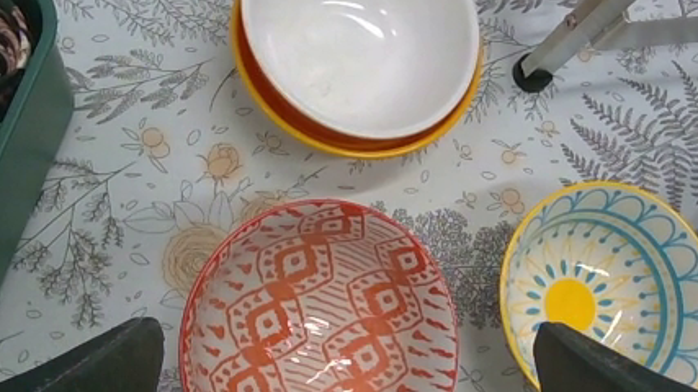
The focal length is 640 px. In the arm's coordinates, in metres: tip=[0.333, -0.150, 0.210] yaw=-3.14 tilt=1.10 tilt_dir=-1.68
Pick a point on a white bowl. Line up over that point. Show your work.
White bowl: pixel (360, 22)
Spot straight below the gripper: (280, 362)
Gap right in the picture ≈ 0.037 m
Gap up in the picture ≈ 0.181 m
Picture right, in the arm's axes = (cos(yaw), sin(yaw)) = (cos(-3.14), sin(-3.14)) = (-1.000, -0.002)
Picture up, in the arm's axes = (-sin(yaw), cos(yaw)) = (0.002, -1.000)
Move = gap right × picture right + gap up × picture up = 0.037 × (-1.000, -0.002) + 0.181 × (0.002, -1.000) = (-0.037, -0.181) m
Target = tip + move = (0.333, -0.150) + (-0.037, -0.181) = (0.296, -0.331) m
Distance to move = √((-0.037)² + (-0.181)²) = 0.185 m
Lined up before moving (within 0.02 m)? 0.185 ≥ 0.02, so no
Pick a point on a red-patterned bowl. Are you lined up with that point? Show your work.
Red-patterned bowl: pixel (321, 325)
Spot straight below the gripper: (280, 362)
Gap right in the picture ≈ 0.018 m
Gap up in the picture ≈ 0.018 m
Picture right, in the arm's axes = (cos(yaw), sin(yaw)) = (cos(-3.14), sin(-3.14)) = (-1.000, -0.002)
Picture up, in the arm's axes = (-sin(yaw), cos(yaw)) = (0.002, -1.000)
Move = gap right × picture right + gap up × picture up = 0.018 × (-1.000, -0.002) + 0.018 × (0.002, -1.000) = (-0.018, -0.018) m
Target = tip + move = (0.333, -0.150) + (-0.018, -0.018) = (0.315, -0.168) m
Distance to move = √((-0.018)² + (-0.018)²) = 0.025 m
Lined up (within 0.02 m)? 0.025 ≥ 0.02, so no
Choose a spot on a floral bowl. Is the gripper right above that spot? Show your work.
Floral bowl: pixel (604, 260)
Spot straight below the gripper: (280, 362)
Gap right in the picture ≈ 0.182 m
Gap up in the picture ≈ 0.062 m
Picture right, in the arm's axes = (cos(yaw), sin(yaw)) = (cos(-3.14), sin(-3.14)) = (-1.000, -0.002)
Picture up, in the arm's axes = (-sin(yaw), cos(yaw)) = (0.002, -1.000)
Move = gap right × picture right + gap up × picture up = 0.182 × (-1.000, -0.002) + 0.062 × (0.002, -1.000) = (-0.182, -0.062) m
Target = tip + move = (0.333, -0.150) + (-0.182, -0.062) = (0.151, -0.212) m
Distance to move = √((-0.182)² + (-0.062)²) = 0.192 m
Lined up (within 0.02 m)? 0.192 ≥ 0.02, so no
